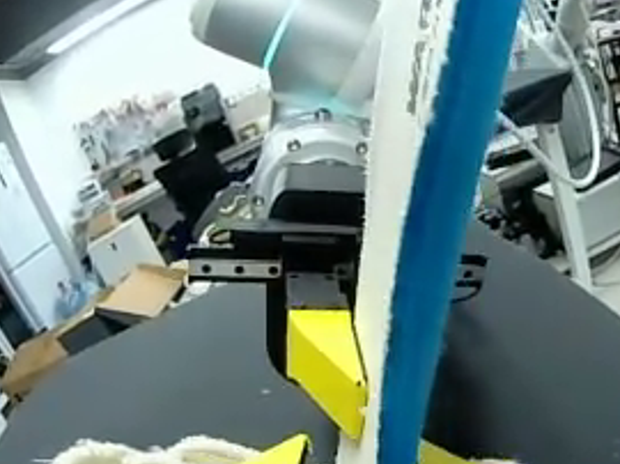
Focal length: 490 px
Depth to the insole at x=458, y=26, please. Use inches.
roughly 2.1 inches

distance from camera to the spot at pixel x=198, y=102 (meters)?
roughly 4.411 meters

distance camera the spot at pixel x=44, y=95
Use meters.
roughly 4.564 meters

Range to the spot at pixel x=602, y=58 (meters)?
roughly 1.610 meters

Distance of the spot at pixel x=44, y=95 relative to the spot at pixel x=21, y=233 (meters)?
roughly 1.662 meters

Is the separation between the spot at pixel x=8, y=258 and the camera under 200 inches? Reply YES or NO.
YES

